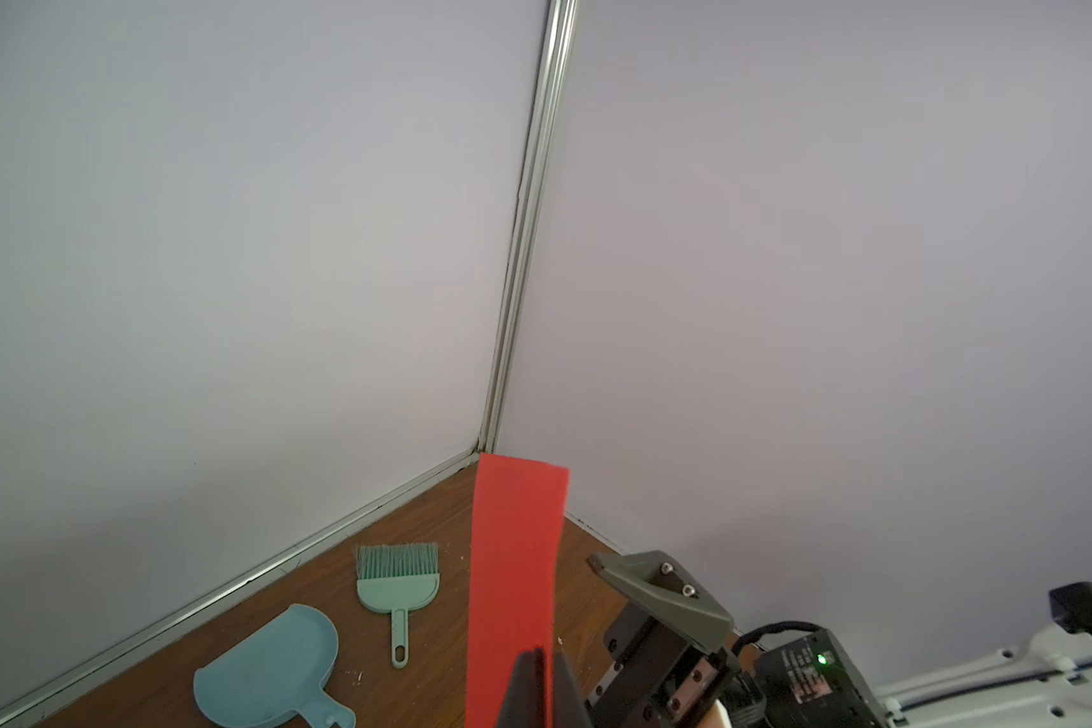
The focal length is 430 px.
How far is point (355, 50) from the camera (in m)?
0.446
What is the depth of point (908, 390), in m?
0.526
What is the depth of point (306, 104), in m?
0.431
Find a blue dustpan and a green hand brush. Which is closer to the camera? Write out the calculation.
Blue dustpan: at (261, 684), depth ≈ 50.5 cm
Green hand brush: at (397, 570), depth ≈ 66.3 cm
Depths: 50.5 < 66.3
Closer: blue dustpan
